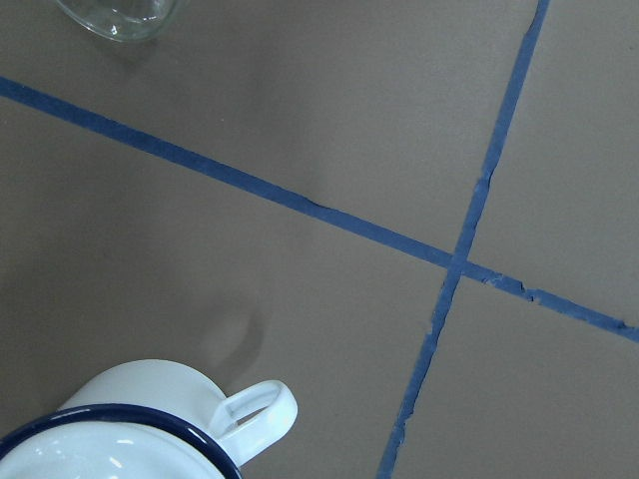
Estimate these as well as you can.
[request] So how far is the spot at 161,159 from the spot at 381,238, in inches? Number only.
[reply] 5.3
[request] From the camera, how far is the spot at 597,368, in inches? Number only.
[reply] 12.1
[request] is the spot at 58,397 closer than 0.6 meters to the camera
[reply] yes
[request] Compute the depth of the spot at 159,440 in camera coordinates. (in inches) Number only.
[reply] 6.4
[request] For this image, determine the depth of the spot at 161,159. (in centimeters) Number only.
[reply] 26.0
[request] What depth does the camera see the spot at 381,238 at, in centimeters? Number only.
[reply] 28.1
